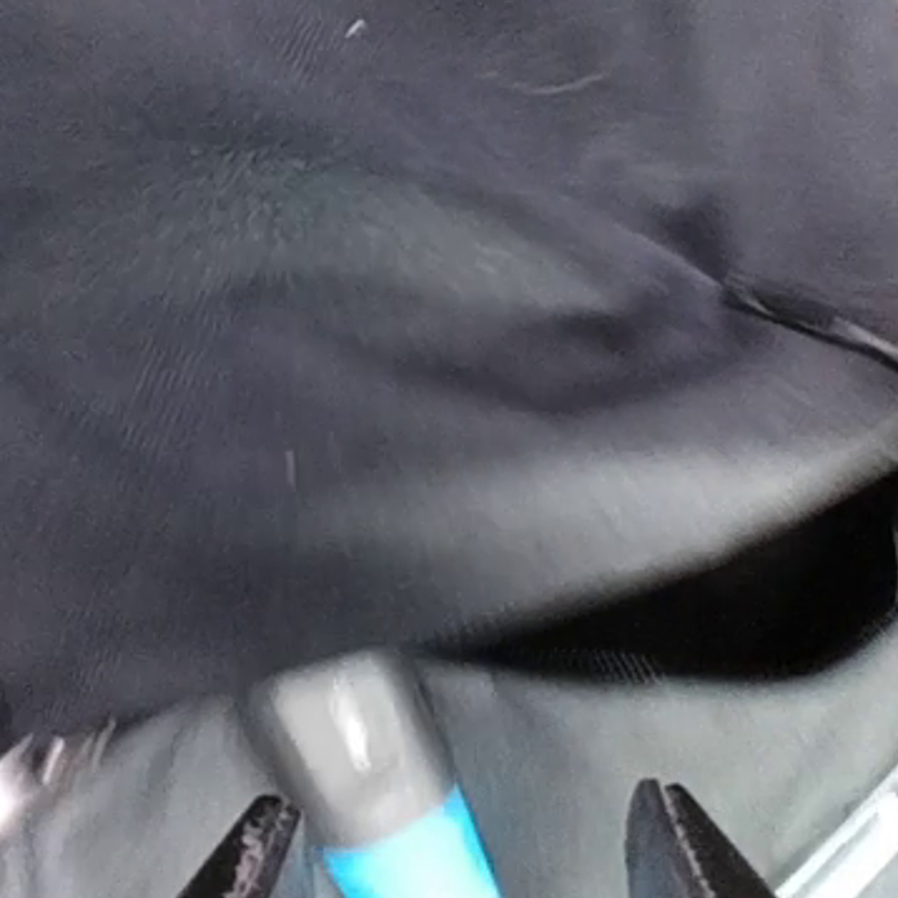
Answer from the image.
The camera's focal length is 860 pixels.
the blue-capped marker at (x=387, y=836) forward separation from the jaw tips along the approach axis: 26 millimetres.
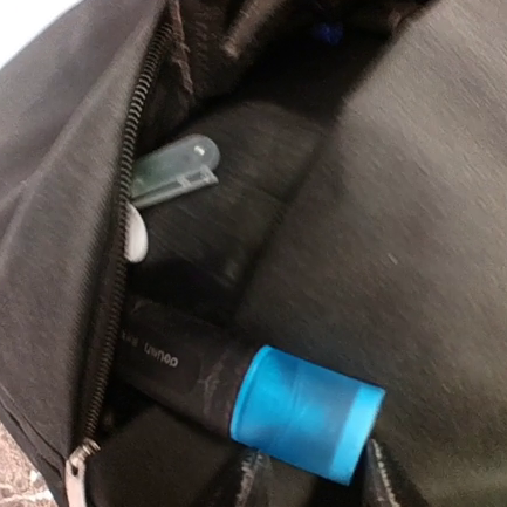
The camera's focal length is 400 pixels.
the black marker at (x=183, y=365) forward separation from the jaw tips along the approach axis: 7 millimetres.
